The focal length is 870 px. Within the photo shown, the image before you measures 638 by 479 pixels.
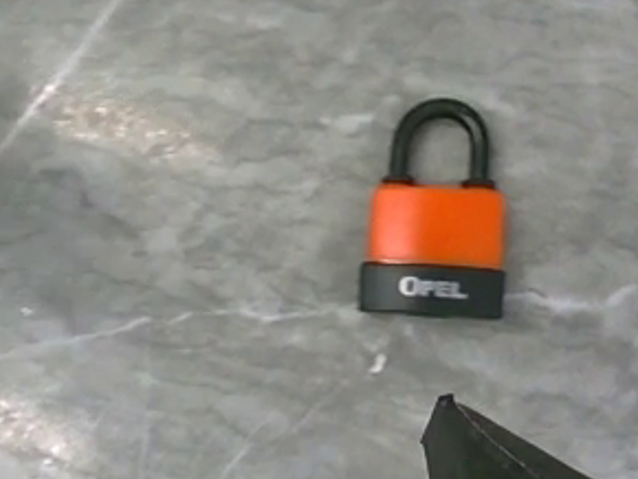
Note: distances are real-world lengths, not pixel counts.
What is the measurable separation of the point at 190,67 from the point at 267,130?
0.036 m

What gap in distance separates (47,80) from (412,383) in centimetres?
17.1

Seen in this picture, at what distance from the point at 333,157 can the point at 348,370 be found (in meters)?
0.074

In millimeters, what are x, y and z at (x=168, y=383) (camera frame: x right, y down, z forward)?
(-54, 52, 306)

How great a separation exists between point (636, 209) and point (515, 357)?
62 mm

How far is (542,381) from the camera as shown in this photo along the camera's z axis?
300 mm

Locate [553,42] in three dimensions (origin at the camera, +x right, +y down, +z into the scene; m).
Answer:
(0.076, -0.065, 0.304)

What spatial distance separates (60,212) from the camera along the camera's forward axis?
0.310 m

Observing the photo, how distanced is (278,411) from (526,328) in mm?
89

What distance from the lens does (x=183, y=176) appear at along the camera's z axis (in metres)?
0.309

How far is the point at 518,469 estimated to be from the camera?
110mm

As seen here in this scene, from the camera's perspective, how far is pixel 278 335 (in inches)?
12.00

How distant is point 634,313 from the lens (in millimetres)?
300

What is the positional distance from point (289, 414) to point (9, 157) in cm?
13.9

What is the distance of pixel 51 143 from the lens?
0.311 m

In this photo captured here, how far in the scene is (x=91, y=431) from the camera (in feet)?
1.006

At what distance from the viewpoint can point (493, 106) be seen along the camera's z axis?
11.99 inches

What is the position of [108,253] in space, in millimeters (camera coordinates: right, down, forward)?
(-76, 5, 309)
